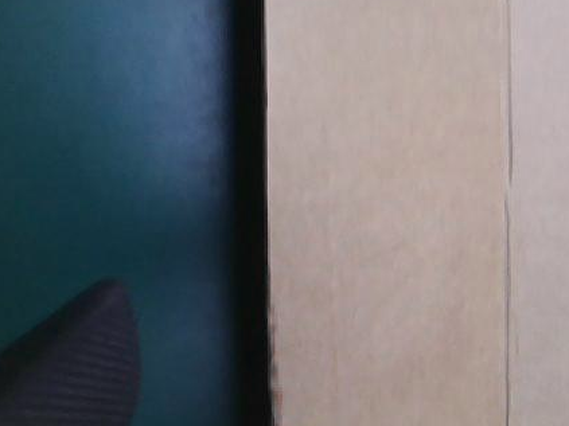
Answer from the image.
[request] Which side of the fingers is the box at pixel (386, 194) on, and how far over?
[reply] Right by 1.1 cm.
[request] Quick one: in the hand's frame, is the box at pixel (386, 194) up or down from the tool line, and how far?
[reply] Down by 2.3 cm.
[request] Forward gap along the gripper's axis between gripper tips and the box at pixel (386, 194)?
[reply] 10.4 cm.
